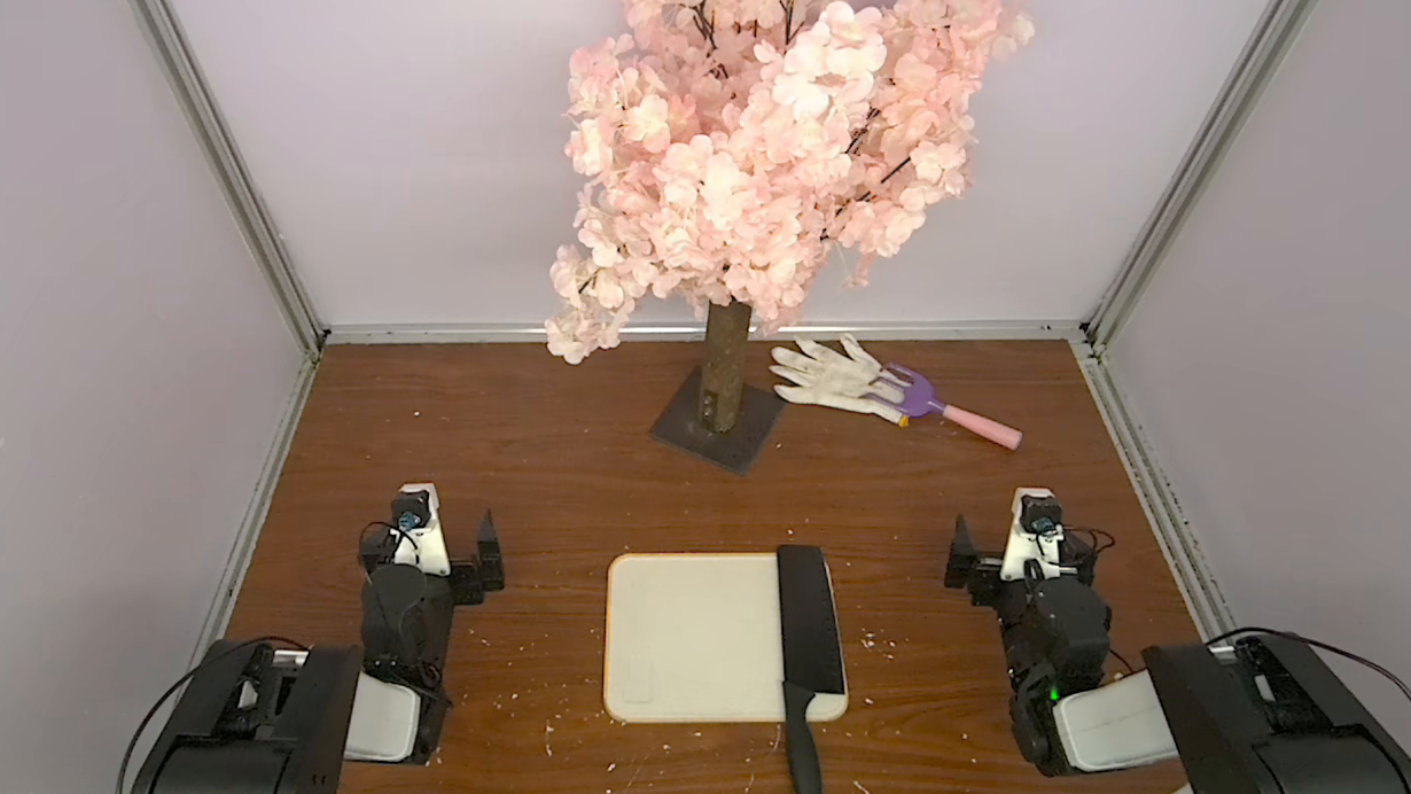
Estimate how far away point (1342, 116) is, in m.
0.96
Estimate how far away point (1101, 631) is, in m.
0.69
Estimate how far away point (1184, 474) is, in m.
1.10
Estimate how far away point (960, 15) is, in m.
0.72
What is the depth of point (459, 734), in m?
0.88
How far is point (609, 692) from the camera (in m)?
0.89
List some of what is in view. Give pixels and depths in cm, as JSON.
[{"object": "white work glove", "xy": [807, 370], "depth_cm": 118.7}, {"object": "purple pink garden rake", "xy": [920, 399], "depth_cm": 113.6}, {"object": "pink cherry blossom tree", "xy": [743, 130], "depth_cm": 61.7}]
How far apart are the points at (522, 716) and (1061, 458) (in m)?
0.76
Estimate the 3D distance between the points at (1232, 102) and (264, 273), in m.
1.23
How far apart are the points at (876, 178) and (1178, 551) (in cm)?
64.5
